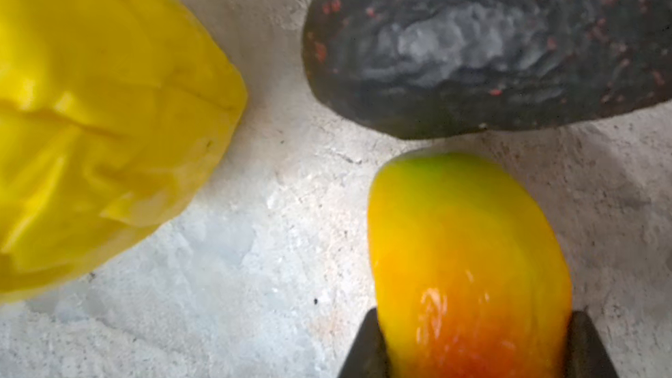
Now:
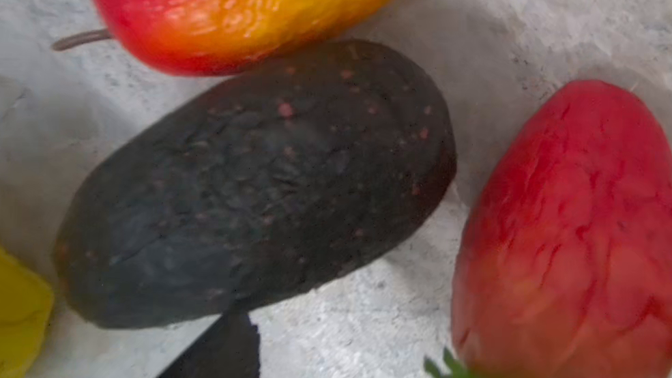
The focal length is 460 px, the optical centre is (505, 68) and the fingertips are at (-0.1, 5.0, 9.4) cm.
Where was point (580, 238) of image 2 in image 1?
out of view
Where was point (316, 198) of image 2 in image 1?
out of view
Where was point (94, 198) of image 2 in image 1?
out of view
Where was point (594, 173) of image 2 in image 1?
out of view
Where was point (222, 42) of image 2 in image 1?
out of view
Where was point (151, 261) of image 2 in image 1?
[446, 28]
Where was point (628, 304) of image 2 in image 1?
out of view
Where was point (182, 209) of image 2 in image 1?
out of view
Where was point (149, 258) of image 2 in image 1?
[445, 24]
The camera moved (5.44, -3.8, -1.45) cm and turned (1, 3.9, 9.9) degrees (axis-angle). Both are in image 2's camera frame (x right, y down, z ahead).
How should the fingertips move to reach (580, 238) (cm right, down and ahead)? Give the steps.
Match in image 1: out of view, so can't triangulate
Estimated depth ≈ 10.1 cm
Right of the camera ≈ 1.6 cm
Down from the camera ≈ 3.5 cm
Offset = (right, down, depth) − fingertips = (1.6, 3.5, 10.1) − (-0.1, 5.0, 9.4) = (1.7, -1.5, 0.7) cm
Between the fingers? maybe
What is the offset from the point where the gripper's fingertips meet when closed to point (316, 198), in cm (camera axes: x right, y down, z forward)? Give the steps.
Match in image 1: out of view, so can't triangulate
Estimated depth ≈ 9.8 cm
Right of the camera ≈ -4.0 cm
Down from the camera ≈ 2.6 cm
Offset = (right, down, depth) − fingertips = (-4.0, 2.6, 9.8) − (-0.1, 5.0, 9.4) = (-3.9, -2.4, 0.4) cm
Between the fingers? no
